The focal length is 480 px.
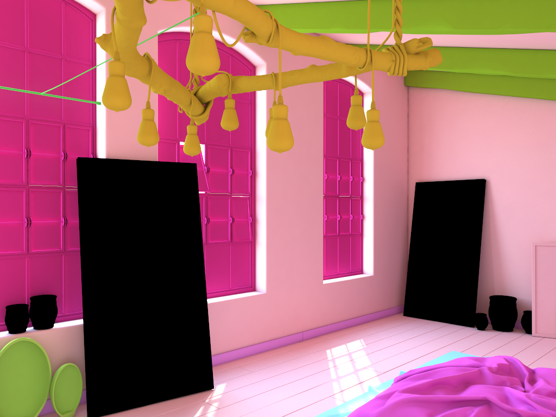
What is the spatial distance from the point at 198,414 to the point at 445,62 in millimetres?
4786

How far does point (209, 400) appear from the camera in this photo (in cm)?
437

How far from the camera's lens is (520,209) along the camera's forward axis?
6999 millimetres

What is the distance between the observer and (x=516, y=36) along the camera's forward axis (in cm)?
477

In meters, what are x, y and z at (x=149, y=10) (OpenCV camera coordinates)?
(-1.27, -2.02, 4.76)

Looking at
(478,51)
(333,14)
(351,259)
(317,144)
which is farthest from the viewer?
(351,259)

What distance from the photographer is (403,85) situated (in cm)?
815

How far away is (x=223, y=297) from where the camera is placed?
18.5 ft

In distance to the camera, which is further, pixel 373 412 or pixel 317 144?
pixel 317 144

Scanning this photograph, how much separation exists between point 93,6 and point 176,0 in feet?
11.8

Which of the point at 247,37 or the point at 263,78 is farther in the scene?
the point at 263,78

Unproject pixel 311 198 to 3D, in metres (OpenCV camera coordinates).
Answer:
(0.46, -0.20, 6.50)

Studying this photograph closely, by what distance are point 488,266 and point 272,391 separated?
14.3 ft

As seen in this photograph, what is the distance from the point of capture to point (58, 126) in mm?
4363

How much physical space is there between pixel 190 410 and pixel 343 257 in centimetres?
382

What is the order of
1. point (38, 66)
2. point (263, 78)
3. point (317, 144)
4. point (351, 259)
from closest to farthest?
point (263, 78) → point (38, 66) → point (317, 144) → point (351, 259)

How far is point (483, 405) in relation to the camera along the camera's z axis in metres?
3.16

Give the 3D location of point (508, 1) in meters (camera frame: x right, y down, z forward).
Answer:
(1.71, -1.57, 3.57)

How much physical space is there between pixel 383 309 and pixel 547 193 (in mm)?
2951

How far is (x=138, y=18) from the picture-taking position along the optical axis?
1.70 meters

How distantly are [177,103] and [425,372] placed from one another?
2.96 m

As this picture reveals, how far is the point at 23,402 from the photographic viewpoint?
3884 mm

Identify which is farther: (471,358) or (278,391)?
(278,391)
